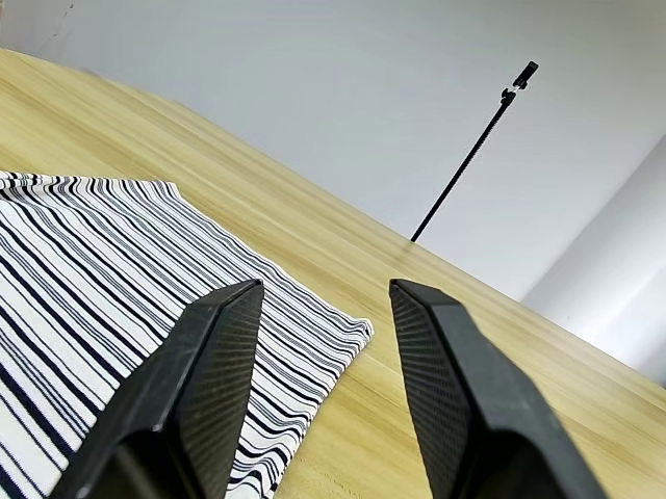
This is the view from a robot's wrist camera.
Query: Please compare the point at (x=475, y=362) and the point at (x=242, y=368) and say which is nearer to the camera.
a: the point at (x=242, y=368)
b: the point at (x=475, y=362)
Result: b: the point at (x=475, y=362)
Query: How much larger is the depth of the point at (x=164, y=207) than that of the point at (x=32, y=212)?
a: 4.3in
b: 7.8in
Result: a: 4.3in
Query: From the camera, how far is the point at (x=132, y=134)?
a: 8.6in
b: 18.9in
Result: b: 18.9in
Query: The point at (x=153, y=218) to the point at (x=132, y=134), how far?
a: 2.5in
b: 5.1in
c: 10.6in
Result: c: 10.6in
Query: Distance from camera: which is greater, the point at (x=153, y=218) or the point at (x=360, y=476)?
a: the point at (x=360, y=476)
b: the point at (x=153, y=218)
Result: b: the point at (x=153, y=218)
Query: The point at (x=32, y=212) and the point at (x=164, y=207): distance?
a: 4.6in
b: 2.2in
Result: a: 4.6in
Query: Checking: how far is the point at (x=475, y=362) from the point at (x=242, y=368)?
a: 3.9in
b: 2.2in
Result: b: 2.2in
